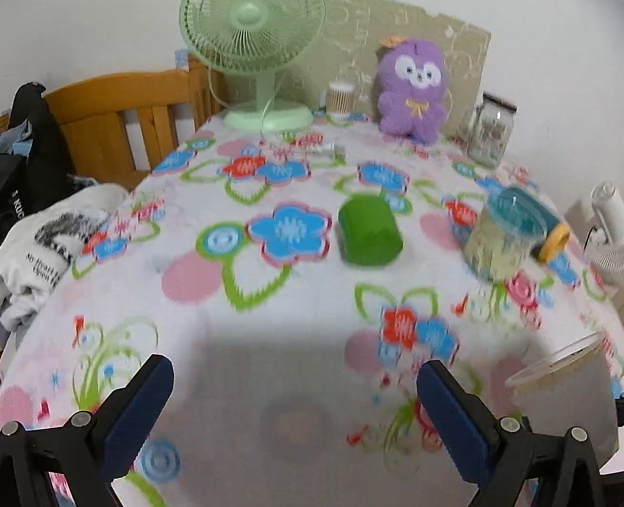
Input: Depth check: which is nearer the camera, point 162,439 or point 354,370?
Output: Point 162,439.
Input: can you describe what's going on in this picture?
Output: a robot's gripper is reaching over a table covered with a bright floral cloth. a green object lies near the middle, with a pale green fan and a purple plush toy toward the back and some jars and other bits on the right. a wooden chair and some clothes or fabric are off to the left.
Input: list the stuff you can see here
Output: fan, purple plush toy, green object, glass jars, paper-like cup, wooden chair, clothes or fabric
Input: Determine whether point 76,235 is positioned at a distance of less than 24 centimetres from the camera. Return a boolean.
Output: False
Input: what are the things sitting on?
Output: they're on a table with a white cloth printed with colourful flowers.
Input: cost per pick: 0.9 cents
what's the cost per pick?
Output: it's 0.9 cents per pick.
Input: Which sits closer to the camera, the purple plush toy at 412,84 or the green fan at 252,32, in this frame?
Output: The green fan.
